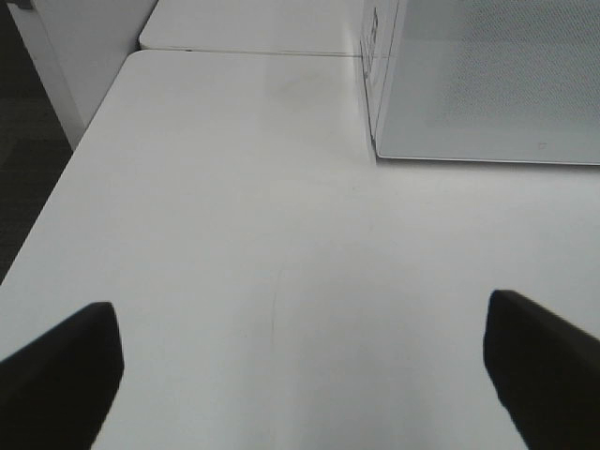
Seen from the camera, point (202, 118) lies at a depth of 23.3 in.
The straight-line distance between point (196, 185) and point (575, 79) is 15.5 in.
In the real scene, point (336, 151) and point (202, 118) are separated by 7.0 in, point to point.
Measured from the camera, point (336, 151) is 21.8 in away.
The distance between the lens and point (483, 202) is 19.7 in.
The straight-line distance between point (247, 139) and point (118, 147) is 6.0 in.
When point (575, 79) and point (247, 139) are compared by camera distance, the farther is point (247, 139).
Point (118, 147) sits 21.7 in from the camera.
